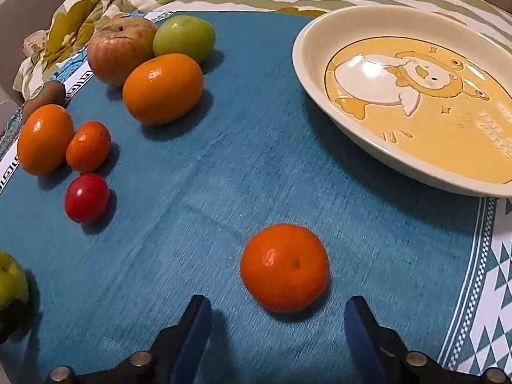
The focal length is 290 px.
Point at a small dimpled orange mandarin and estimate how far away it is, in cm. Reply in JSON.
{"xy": [284, 266], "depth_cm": 10.8}
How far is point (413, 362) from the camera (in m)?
0.07
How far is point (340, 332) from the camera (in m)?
0.12
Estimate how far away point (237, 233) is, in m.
0.15
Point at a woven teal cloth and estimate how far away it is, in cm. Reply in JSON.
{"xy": [228, 172], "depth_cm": 16.2}
